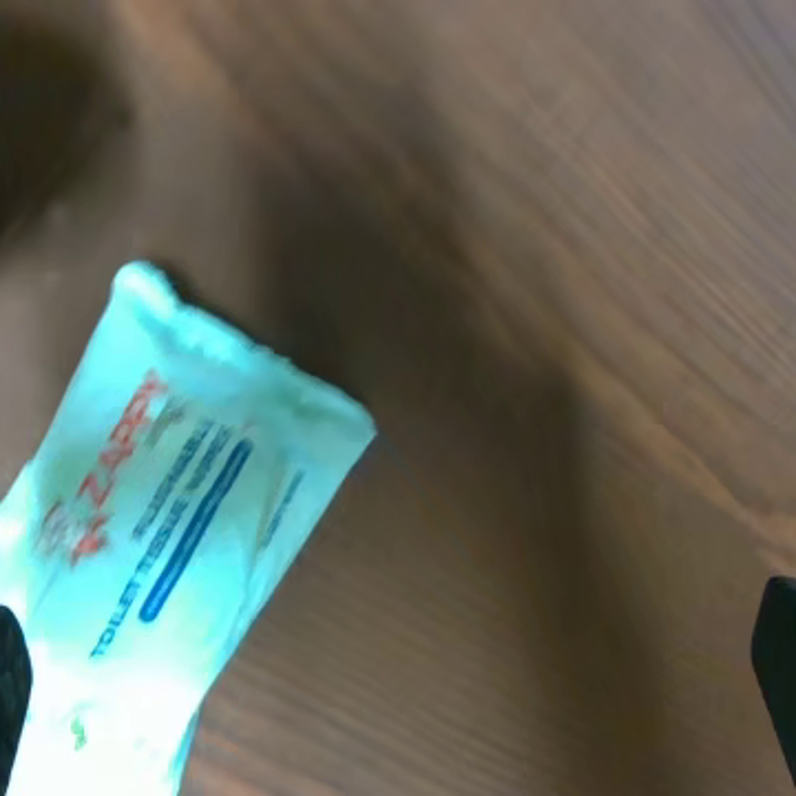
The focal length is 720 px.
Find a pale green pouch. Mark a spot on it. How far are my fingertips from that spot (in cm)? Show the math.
Where the fingertips would meet: at (372, 658), depth ≈ 9.5 cm
Pale green pouch: at (131, 551), depth ≈ 17.0 cm
Ahead = object depth - fingertip depth = 17.0 - 9.5 = 7.5 cm
Right of the fingertips ≈ -5.7 cm
Down from the fingertips ≈ 0.2 cm
Distance = √(ahead² + right² + down²) = √(7.5² + (-5.7)² + 0.2²) = 9.4 cm
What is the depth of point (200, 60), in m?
0.212
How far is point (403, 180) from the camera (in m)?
0.242
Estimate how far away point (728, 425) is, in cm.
31.0
